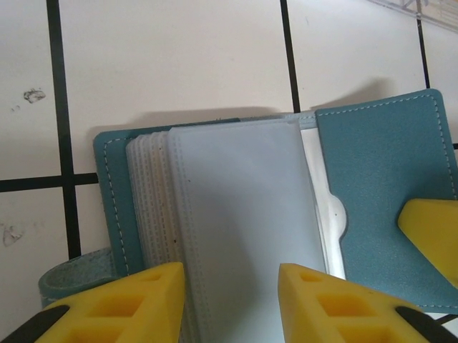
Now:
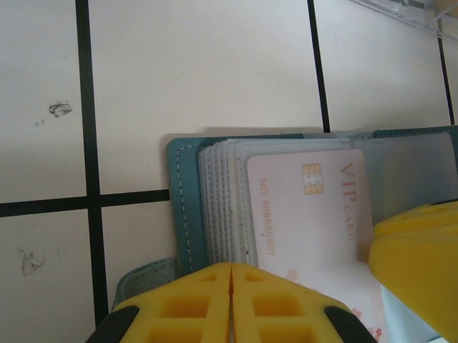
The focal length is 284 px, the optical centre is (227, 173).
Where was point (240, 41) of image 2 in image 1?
[208, 27]
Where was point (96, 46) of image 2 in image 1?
[67, 35]
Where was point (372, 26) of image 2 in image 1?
[346, 9]
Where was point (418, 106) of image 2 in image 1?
[394, 88]
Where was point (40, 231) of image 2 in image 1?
[19, 206]
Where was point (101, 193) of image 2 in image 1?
[75, 172]
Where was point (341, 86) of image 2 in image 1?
[313, 69]
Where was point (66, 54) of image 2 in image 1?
[37, 44]
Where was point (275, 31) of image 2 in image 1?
[245, 16]
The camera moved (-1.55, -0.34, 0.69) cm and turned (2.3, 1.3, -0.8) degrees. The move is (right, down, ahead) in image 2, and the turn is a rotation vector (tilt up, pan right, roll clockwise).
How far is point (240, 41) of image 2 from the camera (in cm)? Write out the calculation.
In image 1: (208, 27)
Lens distortion: small
With the camera's turn undone = (208, 27) rotated by (-2.3, -1.3, 0.8) degrees = (204, 41)
Shift in x = 204 − 240 = -36 px
Pixels from centre = 204 − 227 = -23 px
Depth = (focal length × move right − pixels from centre × move ahead) / shift = (284 × (-1.55) − (-23) × 0.69) / (-36) = (-440.2 − (-15.87)) / (-36) = -424.33 / (-36) = 11.8 cm
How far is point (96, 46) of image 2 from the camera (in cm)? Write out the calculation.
In image 1: (67, 35)
Lens distortion: small
With the camera's turn undone = (67, 35) rotated by (-2.3, -1.3, 0.8) degrees = (63, 45)
Shift in x = 63 − 96 = -33 px
Pixels from centre = 63 − 227 = -164 px
Depth = (focal length × move right − pixels from centre × move ahead) / shift = (284 × (-1.55) − (-164) × 0.69) / (-33) = (-440.2 − (-113.16)) / (-33) = -327.04 / (-33) = 9.9 cm
